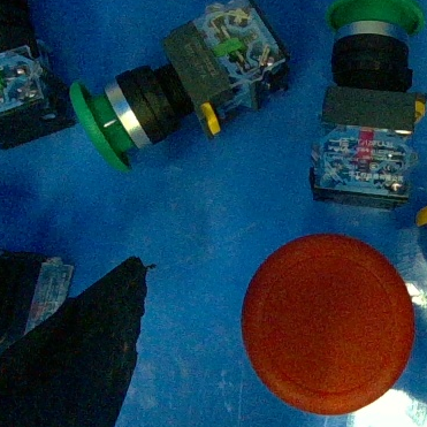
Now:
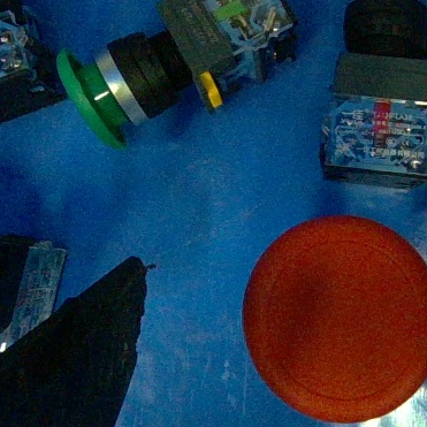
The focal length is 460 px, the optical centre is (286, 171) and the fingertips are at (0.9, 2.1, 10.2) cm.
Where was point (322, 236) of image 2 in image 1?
[311, 251]
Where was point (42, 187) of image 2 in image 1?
[52, 206]
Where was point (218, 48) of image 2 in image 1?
[217, 81]
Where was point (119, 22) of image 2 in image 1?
[124, 55]
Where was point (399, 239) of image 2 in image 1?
[382, 255]
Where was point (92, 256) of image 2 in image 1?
[98, 270]
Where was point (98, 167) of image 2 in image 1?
[105, 188]
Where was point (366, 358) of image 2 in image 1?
[350, 357]
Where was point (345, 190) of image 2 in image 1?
[333, 210]
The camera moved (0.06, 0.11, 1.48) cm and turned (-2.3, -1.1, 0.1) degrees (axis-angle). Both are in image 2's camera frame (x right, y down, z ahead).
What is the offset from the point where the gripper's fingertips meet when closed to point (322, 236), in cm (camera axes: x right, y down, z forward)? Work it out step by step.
Same point in image 1: (311, 251)
Lens distortion: small
With the camera's turn undone = (311, 251) rotated by (2.3, 1.1, -0.1) degrees = (320, 232)
Disparity in y = 232 - 236 = -4 px, too small to triangulate
Depth by eye: about 9.1 cm
Right of the camera = (x - centre x) * depth / focal length = (322 - 286) * 9.1 / 460 = 0.7 cm
Down from the camera = (y - centre y) * depth / focal length = (236 - 171) * 9.1 / 460 = 1.3 cm
From the fingertips = (right, down, depth) - fingertips = (0.7, 1.3, 9.1) - (0.9, 2.1, 10.2) = (-0.2, -0.8, -1.1) cm
Between the fingers? maybe
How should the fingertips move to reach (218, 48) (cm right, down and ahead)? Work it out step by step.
Same point in image 1: (217, 81)
Lens distortion: small
With the camera's turn undone = (217, 81) rotated by (2.3, 1.1, -0.1) degrees = (225, 62)
Disparity in y = 62 - 48 = 14 px
Pixels from centre = 62 - 171 = -109 px
Depth = (focal length * move down - pixels from centre * move ahead) / disparity = (460 * 0.11 - (-109) * 1.48) / 14 = (50.6 - (-161.32)) / 14 = 211.92 / 14 = 15.1 cm
Right of the camera = (x - centre x) * depth / focal length = (218 - 286) * 15.1 / 460 = -2.2 cm
Down from the camera = (y - centre y) * depth / focal length = (48 - 171) * 15.1 / 460 = -4.0 cm
From the fingertips = (right, down, depth) - fingertips = (-2.2, -4.0, 15.1) - (0.9, 2.1, 10.2) = (-3.1, -6.1, 4.9) cm
Between the fingers? no
